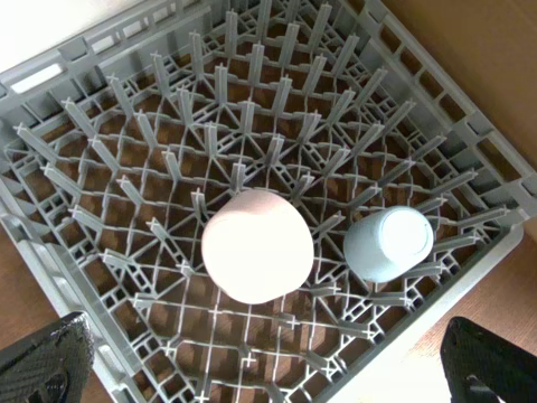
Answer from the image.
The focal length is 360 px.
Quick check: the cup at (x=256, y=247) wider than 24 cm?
Nope
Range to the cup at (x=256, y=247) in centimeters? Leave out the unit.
35.3
